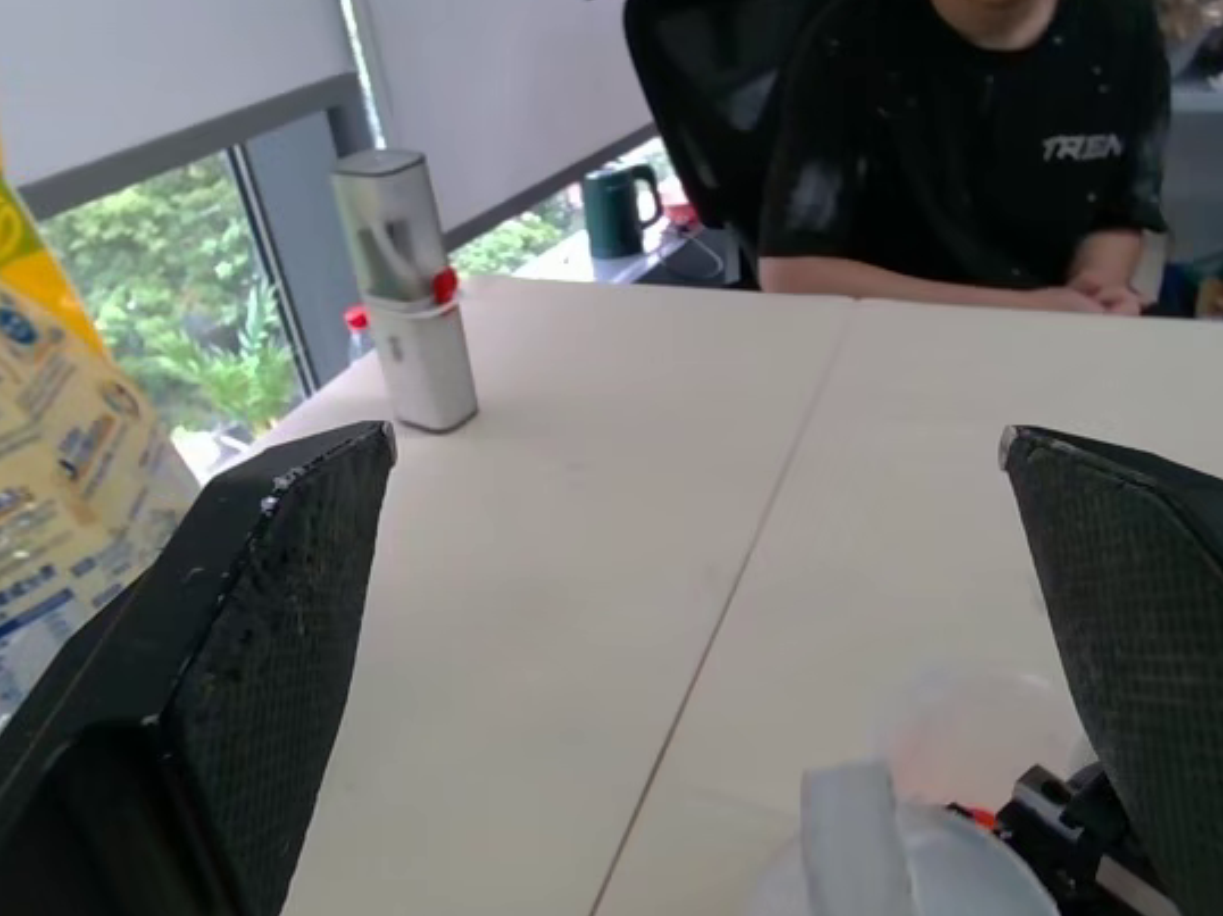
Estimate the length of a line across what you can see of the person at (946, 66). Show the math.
Actual size ≈ 39.8 cm
Edges: (792, 57), (1168, 81)
Apparent size = √((1168 − 792)² + (81 − 57)²) = 377 px
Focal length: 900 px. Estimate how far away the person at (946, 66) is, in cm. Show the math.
Depth = focal length × actual size ÷ apparent size = 900 × 39.8 ÷ 377 = 95.0 cm
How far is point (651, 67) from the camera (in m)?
1.100
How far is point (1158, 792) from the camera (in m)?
0.075
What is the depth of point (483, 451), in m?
0.594
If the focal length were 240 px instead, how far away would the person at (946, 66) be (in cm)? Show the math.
Depth = focal length × actual size ÷ apparent size = 240 × 39.8 ÷ 377 = 25.3 cm
